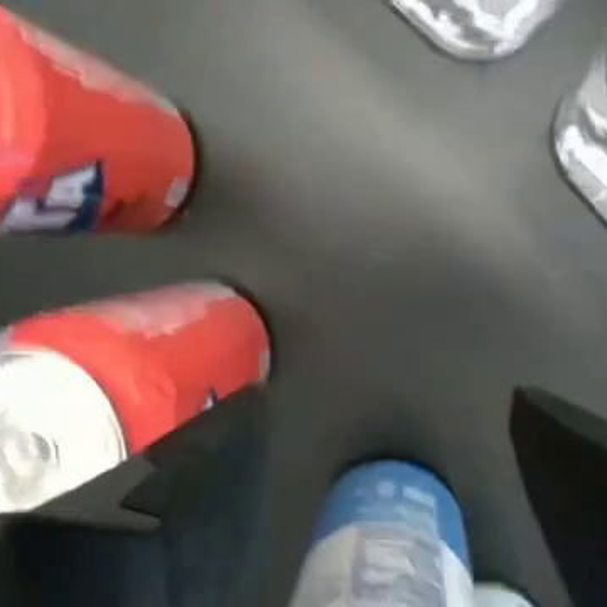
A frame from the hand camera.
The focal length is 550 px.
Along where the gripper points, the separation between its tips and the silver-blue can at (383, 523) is 6 centimetres.
